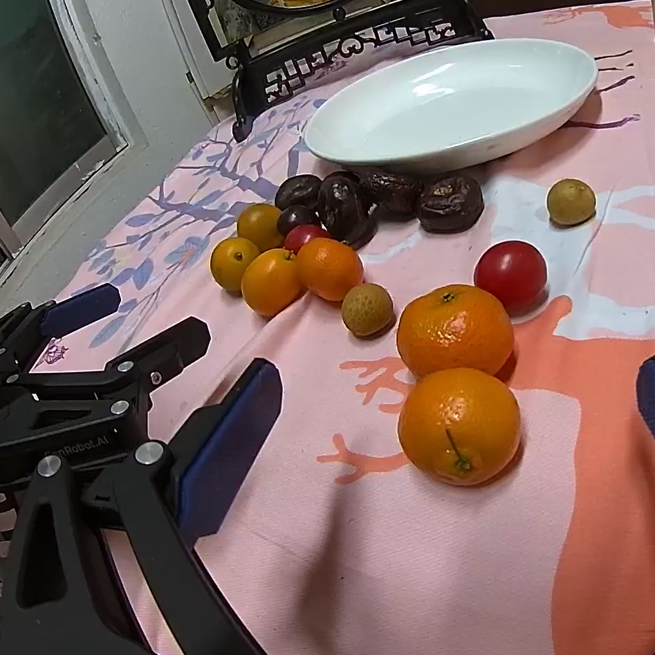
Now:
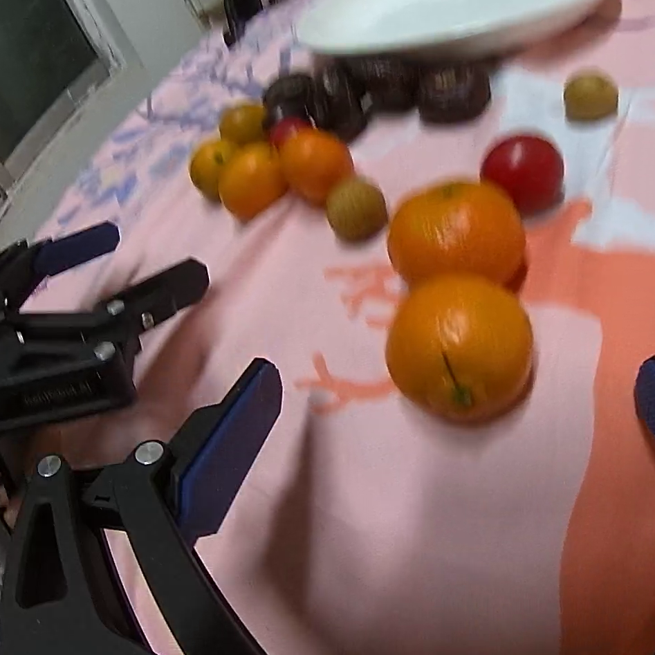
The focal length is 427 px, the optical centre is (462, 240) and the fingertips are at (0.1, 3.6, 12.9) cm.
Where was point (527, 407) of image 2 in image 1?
[518, 473]
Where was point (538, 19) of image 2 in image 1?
[525, 126]
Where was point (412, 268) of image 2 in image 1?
[418, 361]
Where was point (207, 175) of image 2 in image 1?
[227, 272]
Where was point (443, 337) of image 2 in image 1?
[446, 415]
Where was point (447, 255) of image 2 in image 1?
[447, 351]
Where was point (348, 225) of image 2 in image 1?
[360, 325]
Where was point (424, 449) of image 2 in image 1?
[431, 510]
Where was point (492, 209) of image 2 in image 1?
[484, 311]
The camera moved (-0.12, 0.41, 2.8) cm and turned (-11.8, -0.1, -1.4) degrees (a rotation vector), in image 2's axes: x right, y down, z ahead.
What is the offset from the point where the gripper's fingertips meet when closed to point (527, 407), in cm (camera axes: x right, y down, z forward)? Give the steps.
In image 1: (518, 473)
Lens distortion: too large to triangulate
Depth by eye ~ 12.2 cm
Right of the camera ~ 2.0 cm
Down from the camera ~ 5.1 cm
Offset = (right, down, depth) - fingertips = (2.0, 5.1, 12.2) - (0.1, 3.6, 12.9) = (1.9, 1.5, -0.7) cm
Would the fingertips close on that exact spot? maybe
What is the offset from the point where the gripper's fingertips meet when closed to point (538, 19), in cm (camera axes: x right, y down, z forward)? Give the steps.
In image 1: (525, 126)
Lens distortion: too large to triangulate
Depth by eye ~ 21.1 cm
Right of the camera ~ 4.2 cm
Down from the camera ~ -12.3 cm
Offset = (right, down, depth) - fingertips = (4.2, -12.3, 21.1) - (0.1, 3.6, 12.9) = (4.1, -15.9, 8.2) cm
Would the fingertips close on that exact spot? no
